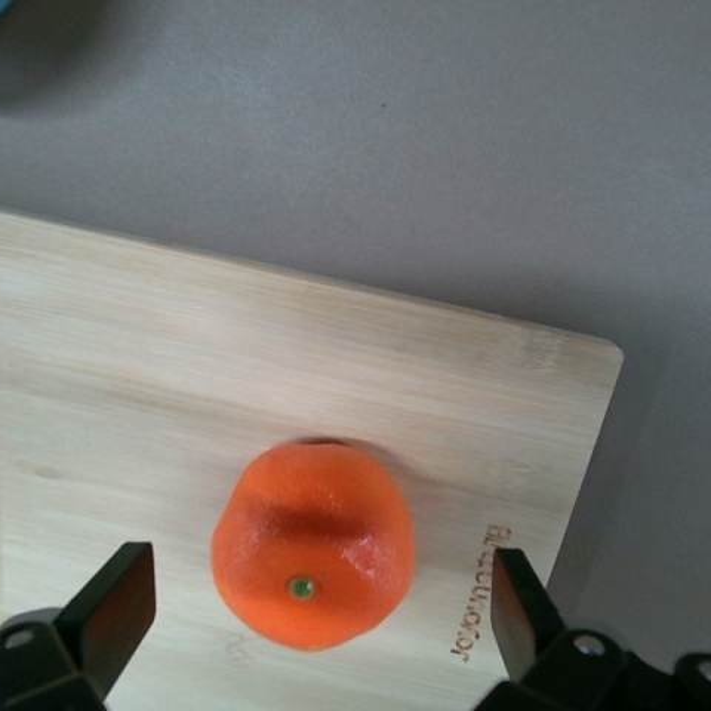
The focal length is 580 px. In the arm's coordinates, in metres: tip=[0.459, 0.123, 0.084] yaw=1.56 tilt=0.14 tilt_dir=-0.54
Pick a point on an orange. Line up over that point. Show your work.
Orange: pixel (314, 539)
Where the gripper would land: (334, 532)
Gap right in the image ~ -0.006 m
Gap up in the image ~ -0.003 m
Image right, in the arm's axes = (cos(yaw), sin(yaw)) = (cos(1.56), sin(1.56)) = (0.011, 1.000)
Image up, in the arm's axes = (-sin(yaw), cos(yaw)) = (-1.000, 0.011)
Move = gap right * image right + gap up * image up = -0.006 * (0.011, 1.000) + (-0.003) * (-1.000, 0.011) = (0.003, -0.006) m
New position = tip + move = (0.459, 0.123) + (0.003, -0.006) = (0.462, 0.117) m
Distance to move = sqrt(0.003**2 + (-0.006)**2) = 0.007 m
Lined up to begin with (within 0.02 m)? 0.007 < 0.02, so yes
